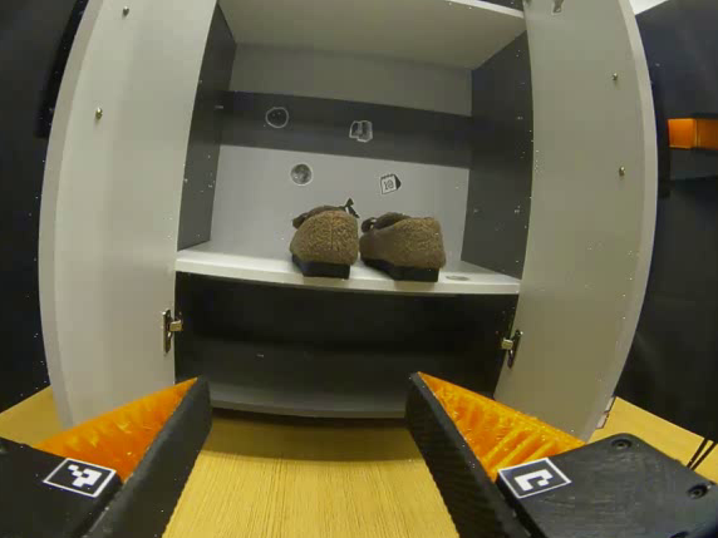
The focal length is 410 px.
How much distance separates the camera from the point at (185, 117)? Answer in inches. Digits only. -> 17
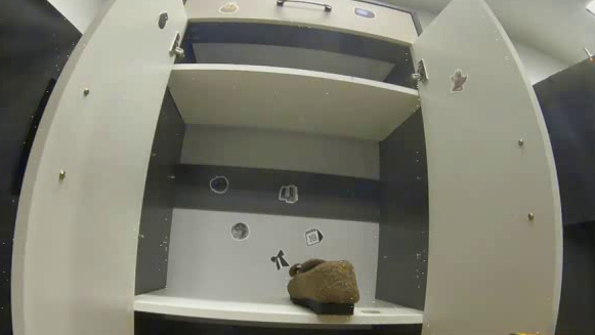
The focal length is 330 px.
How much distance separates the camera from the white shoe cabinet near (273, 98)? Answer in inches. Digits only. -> 28
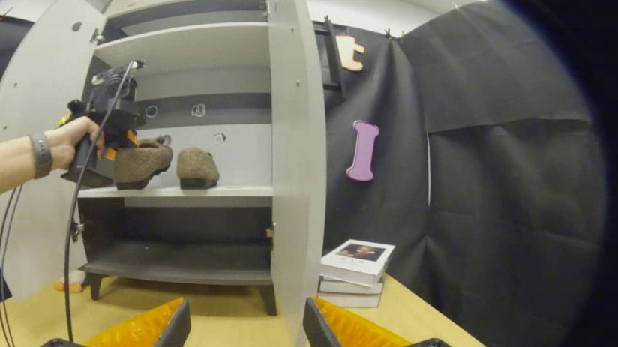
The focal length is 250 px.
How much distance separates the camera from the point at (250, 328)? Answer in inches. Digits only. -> 15
